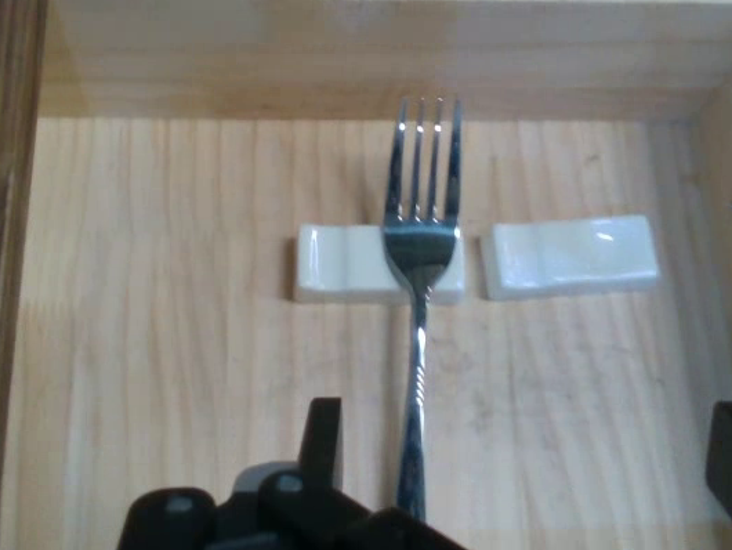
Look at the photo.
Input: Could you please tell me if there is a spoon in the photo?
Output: No, there isn't a spoon.
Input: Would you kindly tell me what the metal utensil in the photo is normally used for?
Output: It is normally used for picking up and eating food.
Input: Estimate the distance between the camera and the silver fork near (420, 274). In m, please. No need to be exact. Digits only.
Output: 0.35
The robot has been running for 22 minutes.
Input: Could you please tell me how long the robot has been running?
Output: The robot has been running for 22 minutes.
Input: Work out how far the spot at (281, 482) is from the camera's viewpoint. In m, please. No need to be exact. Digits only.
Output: 0.13
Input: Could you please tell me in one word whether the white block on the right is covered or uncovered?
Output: Uncovered
